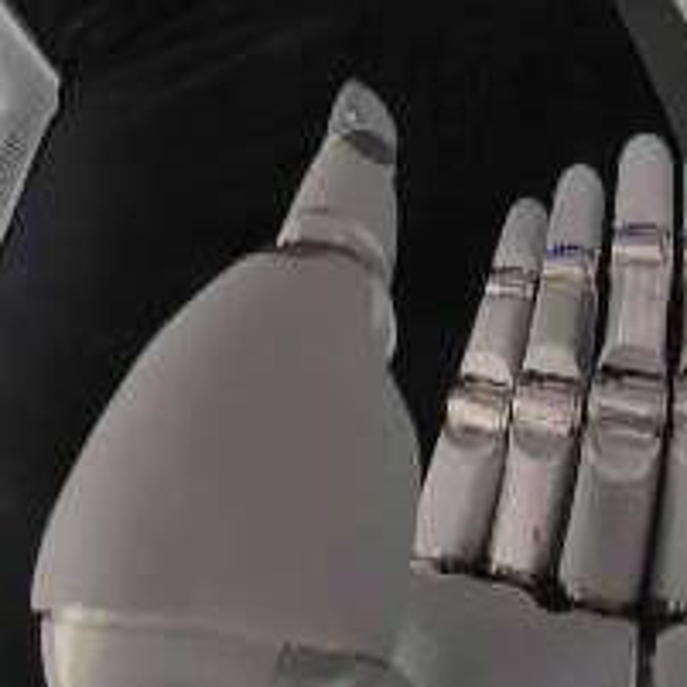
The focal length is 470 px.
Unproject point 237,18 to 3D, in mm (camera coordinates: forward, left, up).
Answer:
(1277, 336, 781)

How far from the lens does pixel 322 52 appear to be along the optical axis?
41.17 inches

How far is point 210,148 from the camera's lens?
1138mm

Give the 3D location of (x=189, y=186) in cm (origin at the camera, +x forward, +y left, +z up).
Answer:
(113.5, 39.4, 31.4)

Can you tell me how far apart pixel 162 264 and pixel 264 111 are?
1.274 feet

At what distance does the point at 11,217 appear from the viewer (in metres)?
1.705

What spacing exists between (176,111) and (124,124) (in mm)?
274

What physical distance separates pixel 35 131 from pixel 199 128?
4.000ft

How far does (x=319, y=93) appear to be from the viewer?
1.008m

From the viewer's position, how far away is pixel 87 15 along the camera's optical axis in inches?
62.42

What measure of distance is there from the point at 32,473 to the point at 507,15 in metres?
1.488

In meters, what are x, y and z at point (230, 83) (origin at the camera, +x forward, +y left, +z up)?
(1.188, 0.316, 0.561)

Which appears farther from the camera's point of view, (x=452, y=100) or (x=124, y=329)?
(x=124, y=329)

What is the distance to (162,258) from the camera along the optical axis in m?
1.103

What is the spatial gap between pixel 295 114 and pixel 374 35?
234 millimetres

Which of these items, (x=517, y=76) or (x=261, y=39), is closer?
(x=517, y=76)

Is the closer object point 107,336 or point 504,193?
point 504,193

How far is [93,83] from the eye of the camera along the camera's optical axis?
5.491ft

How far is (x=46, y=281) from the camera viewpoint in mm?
1376

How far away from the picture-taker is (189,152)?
1.177m

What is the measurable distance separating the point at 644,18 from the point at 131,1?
5.838 ft
